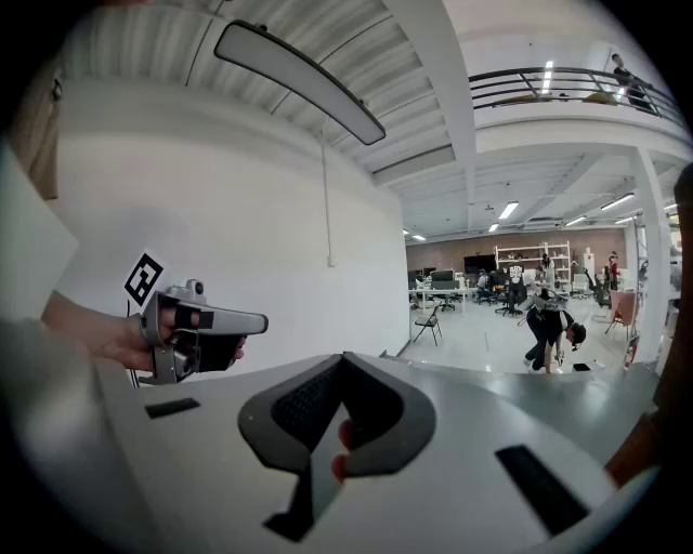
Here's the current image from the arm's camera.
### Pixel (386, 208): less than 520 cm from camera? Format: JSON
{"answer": true}

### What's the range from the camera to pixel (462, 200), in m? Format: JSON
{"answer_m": 3.006}

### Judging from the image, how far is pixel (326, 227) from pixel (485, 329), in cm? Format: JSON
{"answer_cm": 400.4}

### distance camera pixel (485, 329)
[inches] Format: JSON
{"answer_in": 115.7}

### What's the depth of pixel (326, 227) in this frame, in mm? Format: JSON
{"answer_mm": 1411}

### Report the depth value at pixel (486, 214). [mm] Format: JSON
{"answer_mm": 3718}

